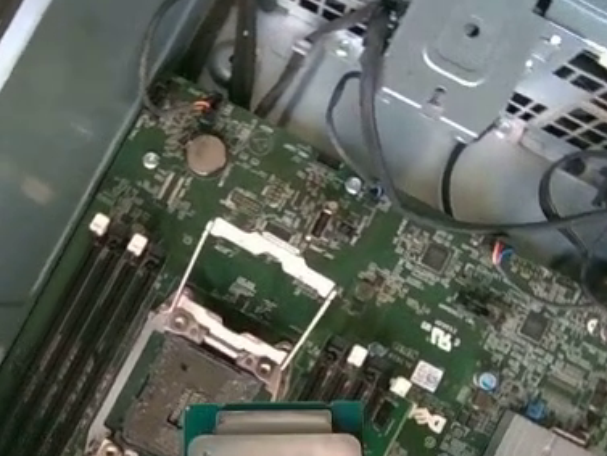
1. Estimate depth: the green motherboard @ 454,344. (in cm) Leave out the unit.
31.6
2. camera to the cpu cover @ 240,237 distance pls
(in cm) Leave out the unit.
31.2
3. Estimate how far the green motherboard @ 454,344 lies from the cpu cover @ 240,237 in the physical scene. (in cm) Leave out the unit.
11.6
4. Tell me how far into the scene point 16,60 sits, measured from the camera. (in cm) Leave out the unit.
16.7
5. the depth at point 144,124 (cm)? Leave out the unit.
31.6
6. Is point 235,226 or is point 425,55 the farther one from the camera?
point 235,226
